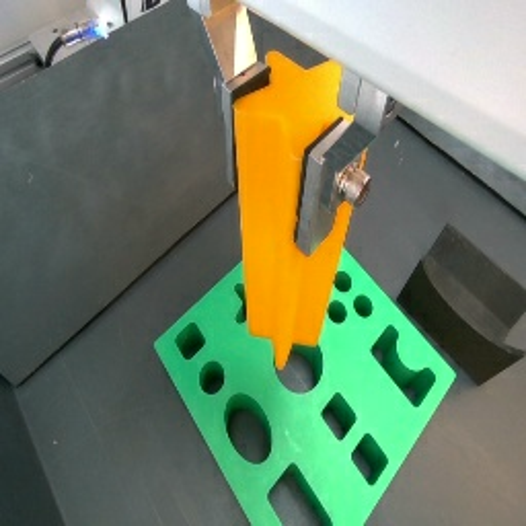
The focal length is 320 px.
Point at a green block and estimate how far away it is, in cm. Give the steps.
Position in the image: (379, 383)
Edge pixels: (221, 463), (397, 309)
Span in pixels = sqrt((397 - 221)^2 + (463 - 309)^2) = 234 px
True span: about 22.6 cm
Depth = focal length * true span / span in pixels = 320 * 22.6 / 234 = 30.9 cm
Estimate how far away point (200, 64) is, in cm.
43.7
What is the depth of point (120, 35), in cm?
37.9
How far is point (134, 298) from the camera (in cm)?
42.3
